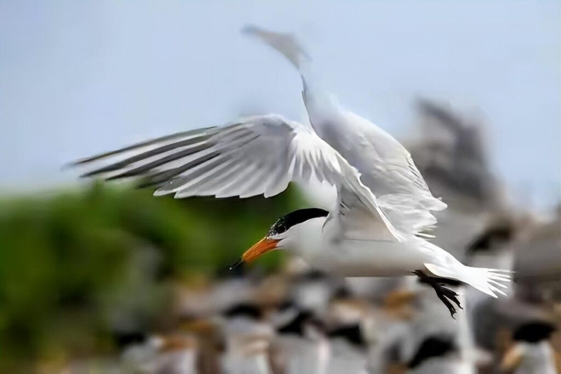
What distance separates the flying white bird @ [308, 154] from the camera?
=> 49.4 inches
